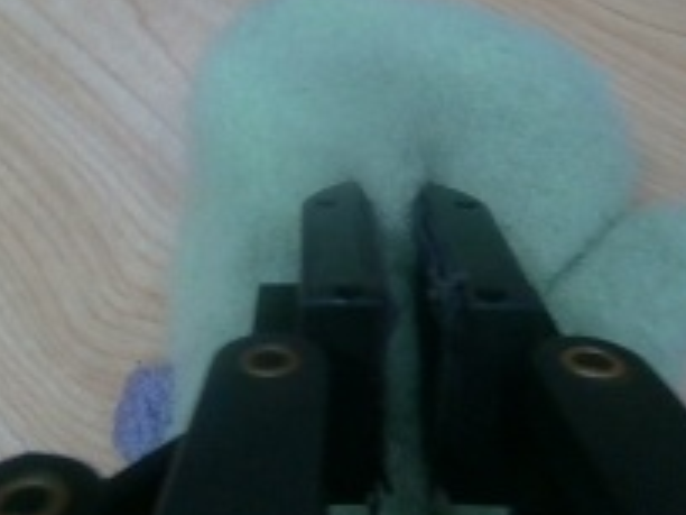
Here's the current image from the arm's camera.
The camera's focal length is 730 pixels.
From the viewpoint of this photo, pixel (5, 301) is 0.118 m away.
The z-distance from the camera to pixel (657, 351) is 0.104 m.
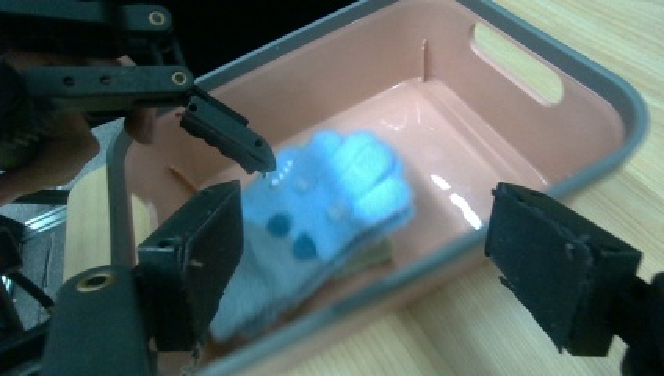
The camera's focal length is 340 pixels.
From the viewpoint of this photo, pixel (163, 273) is 0.064 m away.
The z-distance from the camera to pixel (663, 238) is 0.203 m.
